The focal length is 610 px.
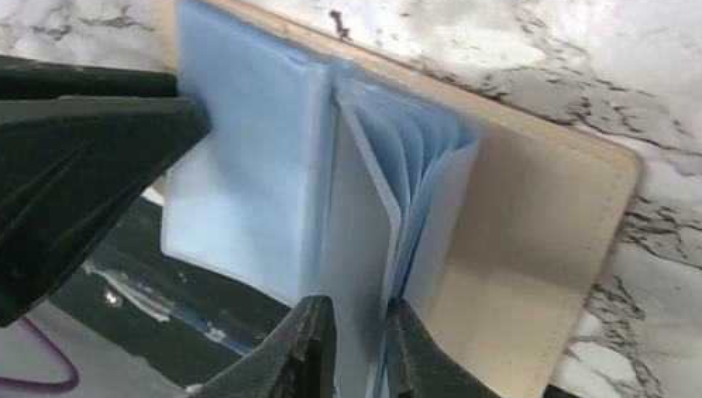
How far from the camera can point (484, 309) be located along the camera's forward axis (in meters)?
0.178

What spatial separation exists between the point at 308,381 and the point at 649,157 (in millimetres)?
87

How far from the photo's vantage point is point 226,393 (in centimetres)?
8.6

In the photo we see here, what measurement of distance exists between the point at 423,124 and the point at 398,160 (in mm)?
17

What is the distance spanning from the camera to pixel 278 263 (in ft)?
0.695

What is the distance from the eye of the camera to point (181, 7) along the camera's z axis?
0.627ft

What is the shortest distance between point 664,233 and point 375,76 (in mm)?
81

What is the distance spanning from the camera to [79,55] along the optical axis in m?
0.254

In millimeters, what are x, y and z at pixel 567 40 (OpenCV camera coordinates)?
(46, -34, 130)

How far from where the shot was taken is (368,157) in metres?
0.134

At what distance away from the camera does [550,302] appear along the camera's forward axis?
0.534 ft

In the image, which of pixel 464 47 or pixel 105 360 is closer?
pixel 464 47

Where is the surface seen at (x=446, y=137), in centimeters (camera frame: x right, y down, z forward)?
(2.3, -1.5, 14.6)

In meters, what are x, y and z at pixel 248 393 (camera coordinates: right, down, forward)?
(-0.014, 0.027, 0.085)

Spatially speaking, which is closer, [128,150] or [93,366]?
[128,150]

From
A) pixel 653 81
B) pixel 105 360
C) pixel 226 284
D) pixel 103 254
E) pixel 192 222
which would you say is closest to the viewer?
pixel 653 81

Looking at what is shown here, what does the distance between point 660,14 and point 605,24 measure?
1.1cm

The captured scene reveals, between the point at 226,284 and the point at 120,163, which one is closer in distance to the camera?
the point at 120,163

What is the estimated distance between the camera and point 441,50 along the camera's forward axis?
0.494 feet

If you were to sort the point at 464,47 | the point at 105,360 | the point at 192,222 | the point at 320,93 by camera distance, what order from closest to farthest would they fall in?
1. the point at 464,47
2. the point at 320,93
3. the point at 192,222
4. the point at 105,360

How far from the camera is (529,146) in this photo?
0.147 meters

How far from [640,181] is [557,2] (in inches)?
1.70

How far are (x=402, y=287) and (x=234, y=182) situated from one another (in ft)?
0.278
